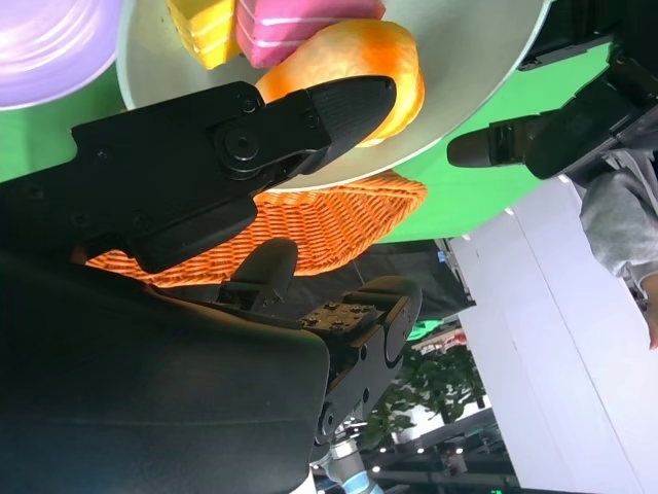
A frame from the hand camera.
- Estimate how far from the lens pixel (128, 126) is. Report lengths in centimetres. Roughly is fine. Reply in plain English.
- In camera coordinates, pixel (128, 126) has a depth of 7 centimetres.
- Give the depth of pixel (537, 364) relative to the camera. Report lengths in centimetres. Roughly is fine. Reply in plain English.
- The estimated depth of pixel (537, 364) from the camera is 223 centimetres.
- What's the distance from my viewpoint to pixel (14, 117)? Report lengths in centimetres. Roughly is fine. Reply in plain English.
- The camera sees pixel (14, 117) at a depth of 26 centimetres.
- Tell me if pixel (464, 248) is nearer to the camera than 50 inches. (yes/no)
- no
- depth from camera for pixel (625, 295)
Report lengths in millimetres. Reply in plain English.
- From the viewpoint of this photo, pixel (625, 295) is 1859 millimetres away.
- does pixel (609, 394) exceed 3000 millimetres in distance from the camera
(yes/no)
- no
